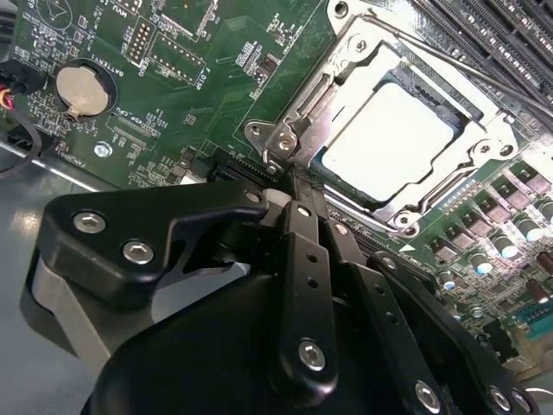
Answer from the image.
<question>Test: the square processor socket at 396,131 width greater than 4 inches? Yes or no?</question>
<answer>No</answer>
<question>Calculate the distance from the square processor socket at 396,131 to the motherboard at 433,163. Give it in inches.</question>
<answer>0.9</answer>
